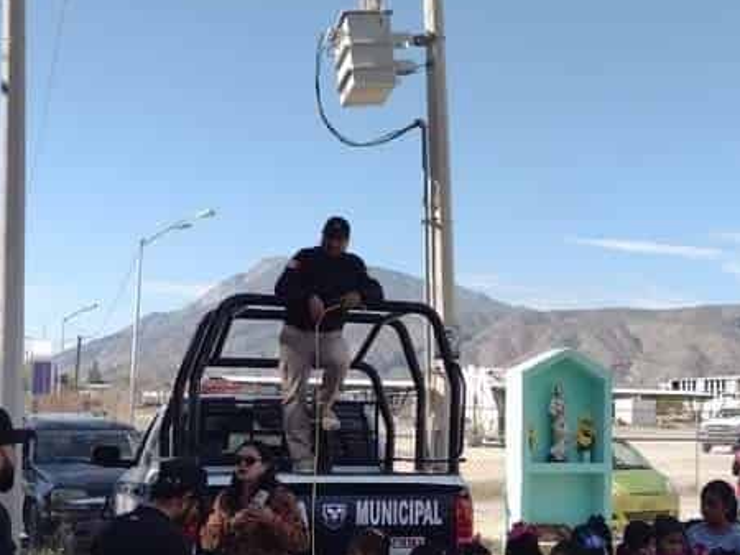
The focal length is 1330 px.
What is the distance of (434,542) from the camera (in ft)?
25.2

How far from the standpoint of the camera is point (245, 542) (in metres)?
7.23

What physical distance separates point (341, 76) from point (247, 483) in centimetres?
775

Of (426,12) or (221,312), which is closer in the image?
(221,312)

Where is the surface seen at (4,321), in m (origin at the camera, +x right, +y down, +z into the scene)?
(-3.51, 0.43, 13.24)

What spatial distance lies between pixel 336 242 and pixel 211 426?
7.73 feet

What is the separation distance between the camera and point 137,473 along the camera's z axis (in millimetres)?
10434

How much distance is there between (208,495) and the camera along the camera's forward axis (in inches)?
317

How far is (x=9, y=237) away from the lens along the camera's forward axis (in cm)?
1336

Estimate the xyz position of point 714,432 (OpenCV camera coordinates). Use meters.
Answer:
(11.74, 5.30, 44.40)

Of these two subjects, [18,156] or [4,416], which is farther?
[18,156]

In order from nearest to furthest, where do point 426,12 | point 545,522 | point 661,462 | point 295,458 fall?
point 295,458 < point 545,522 < point 426,12 < point 661,462

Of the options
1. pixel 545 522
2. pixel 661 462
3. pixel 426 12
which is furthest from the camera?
pixel 661 462

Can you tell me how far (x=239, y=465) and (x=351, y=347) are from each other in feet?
9.66

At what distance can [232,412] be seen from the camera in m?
10.6

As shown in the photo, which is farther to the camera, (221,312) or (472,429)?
(472,429)

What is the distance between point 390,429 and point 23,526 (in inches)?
212

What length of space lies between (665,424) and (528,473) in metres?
55.3

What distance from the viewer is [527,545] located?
6.83 m

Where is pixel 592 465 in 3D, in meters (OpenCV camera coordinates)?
(2.17, 1.83, 12.77)

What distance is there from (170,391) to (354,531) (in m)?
1.75

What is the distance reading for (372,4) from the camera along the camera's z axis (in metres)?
15.5

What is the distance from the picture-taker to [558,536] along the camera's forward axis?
41.1 ft
